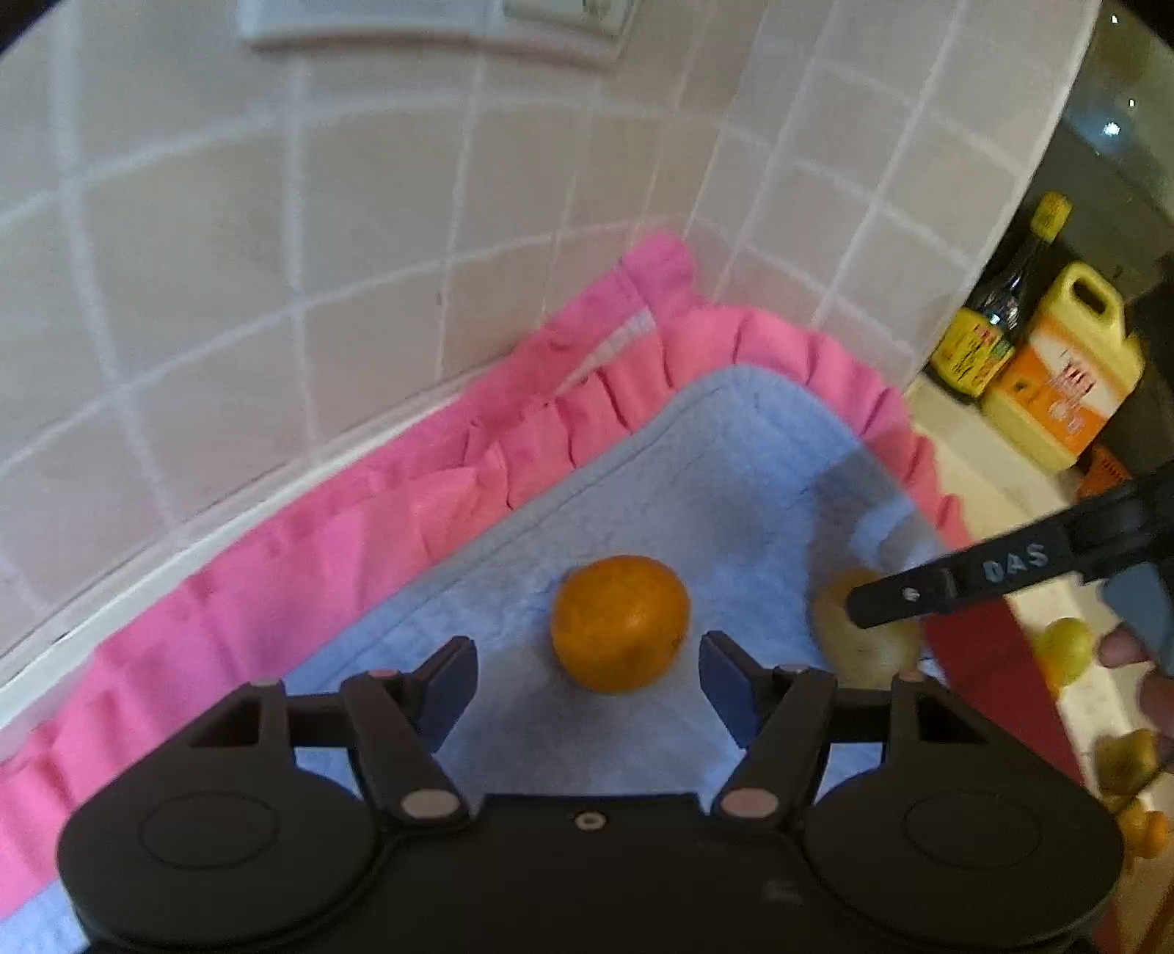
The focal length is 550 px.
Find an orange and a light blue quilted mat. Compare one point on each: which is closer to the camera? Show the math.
Orange: pixel (618, 622), depth ~ 20.2 cm
Light blue quilted mat: pixel (705, 470), depth ~ 32.5 cm
Depths: 20.2 < 32.5
Closer: orange
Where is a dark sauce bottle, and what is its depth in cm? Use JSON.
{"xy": [1006, 309], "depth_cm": 41.2}
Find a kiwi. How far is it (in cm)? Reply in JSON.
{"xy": [874, 646], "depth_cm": 23.5}
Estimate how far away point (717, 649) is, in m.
0.129
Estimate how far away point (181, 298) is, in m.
0.133
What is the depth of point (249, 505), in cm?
21.3
